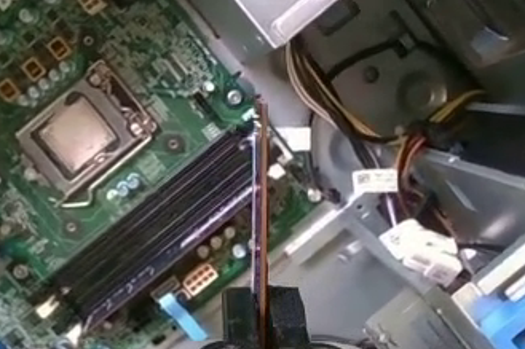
left or right: which way does the motherboard near (x=19, y=168) go to reach the processor socket? Right.
Based on the image, is the processor socket less than 0.04 meters across? No.
